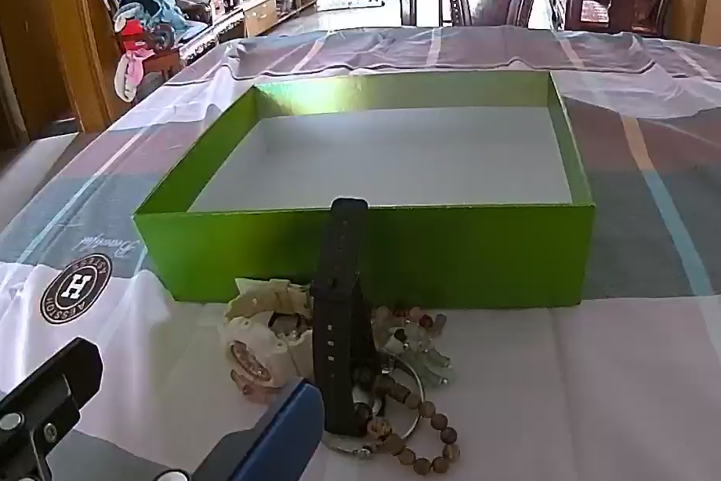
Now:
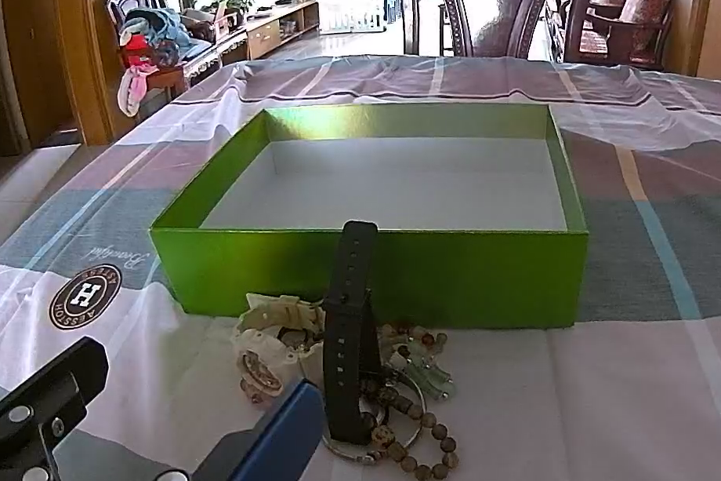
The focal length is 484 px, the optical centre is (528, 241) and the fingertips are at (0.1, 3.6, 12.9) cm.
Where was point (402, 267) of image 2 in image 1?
[397, 245]
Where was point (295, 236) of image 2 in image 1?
[284, 216]
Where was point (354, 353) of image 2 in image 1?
[345, 340]
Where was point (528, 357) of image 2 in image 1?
[532, 338]
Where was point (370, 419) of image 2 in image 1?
[365, 410]
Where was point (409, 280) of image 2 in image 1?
[404, 259]
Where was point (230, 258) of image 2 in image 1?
[218, 242]
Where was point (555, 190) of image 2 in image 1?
[558, 160]
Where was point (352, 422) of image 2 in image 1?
[345, 413]
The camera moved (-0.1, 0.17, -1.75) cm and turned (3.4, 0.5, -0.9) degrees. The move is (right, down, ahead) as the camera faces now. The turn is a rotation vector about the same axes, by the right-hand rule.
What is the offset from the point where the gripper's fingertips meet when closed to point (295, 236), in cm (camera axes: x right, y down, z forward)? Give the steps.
Match in image 1: (284, 216)
Lens distortion: too large to triangulate
Depth by eye ~ 24.5 cm
Right of the camera ~ -12.8 cm
Down from the camera ~ -0.3 cm
Offset = (right, down, depth) - fingertips = (-12.8, -0.3, 24.5) - (0.1, 3.6, 12.9) = (-12.9, -3.9, 11.6) cm
Between the fingers? no
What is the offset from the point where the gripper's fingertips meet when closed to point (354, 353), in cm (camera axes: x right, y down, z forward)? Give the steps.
Match in image 1: (345, 340)
Lens distortion: small
With the camera's turn undone = (345, 340) rotated by (-3.4, -0.5, 0.9) degrees = (336, 368)
Disparity in x = 336 - 354 = -18 px
Pixels from centre = 336 - 528 = -192 px
Depth = (focal length * move right - pixels from centre * move ahead) / disparity = (484 * (-0.1) - (-192) * (-1.75)) / (-18) = (-48.4 - 336) / (-18) = -384.4 / (-18) = 21.4 cm
Right of the camera ~ -8.2 cm
Down from the camera ~ 5.3 cm
Offset = (right, down, depth) - fingertips = (-8.2, 5.3, 21.4) - (0.1, 3.6, 12.9) = (-8.3, 1.7, 8.5) cm
Between the fingers? no
